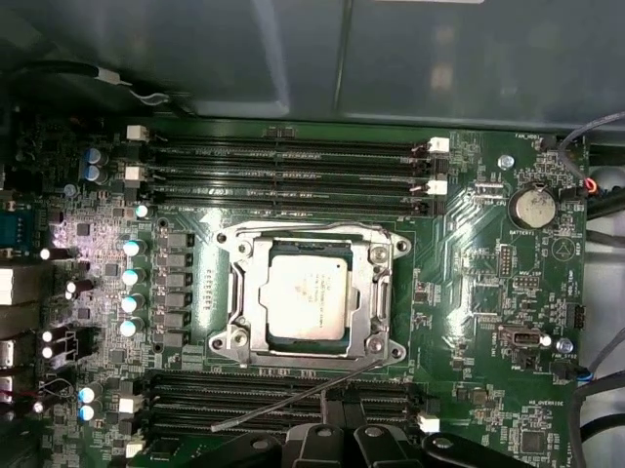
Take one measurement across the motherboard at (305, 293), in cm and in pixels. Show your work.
True span ≈ 28.1 cm
Edges: (49, 292), (580, 296)
Span in pixels = √((580 − 49)² + (296 − 292)²) = 531 px
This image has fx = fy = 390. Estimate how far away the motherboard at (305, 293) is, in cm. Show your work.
Depth = focal length × true span ÷ span in pixels = 390 × 28.1 ÷ 531 = 20.6 cm
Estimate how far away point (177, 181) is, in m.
0.20
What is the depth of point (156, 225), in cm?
20.4
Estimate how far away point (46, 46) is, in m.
0.14
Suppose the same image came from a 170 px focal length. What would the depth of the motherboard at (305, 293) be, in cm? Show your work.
Depth = focal length × true span ÷ span in pixels = 170 × 28.1 ÷ 531 = 9.0 cm
